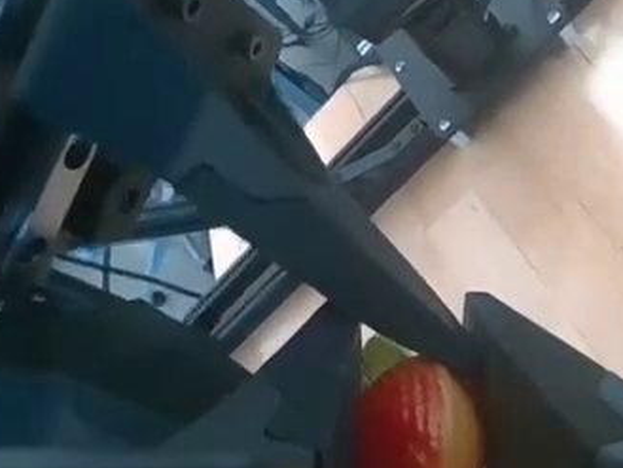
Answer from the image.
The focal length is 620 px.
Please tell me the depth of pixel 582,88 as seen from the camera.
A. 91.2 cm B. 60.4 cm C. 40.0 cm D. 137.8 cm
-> C
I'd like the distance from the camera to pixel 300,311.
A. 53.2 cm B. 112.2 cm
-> A
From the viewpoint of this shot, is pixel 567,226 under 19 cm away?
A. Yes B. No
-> B
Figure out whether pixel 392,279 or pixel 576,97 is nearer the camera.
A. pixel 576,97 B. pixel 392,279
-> B
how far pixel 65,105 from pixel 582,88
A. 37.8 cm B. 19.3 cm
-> A
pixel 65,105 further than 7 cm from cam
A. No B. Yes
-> B
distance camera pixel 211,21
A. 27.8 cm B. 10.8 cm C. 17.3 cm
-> B
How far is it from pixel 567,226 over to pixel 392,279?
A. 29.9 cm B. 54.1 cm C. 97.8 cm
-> A
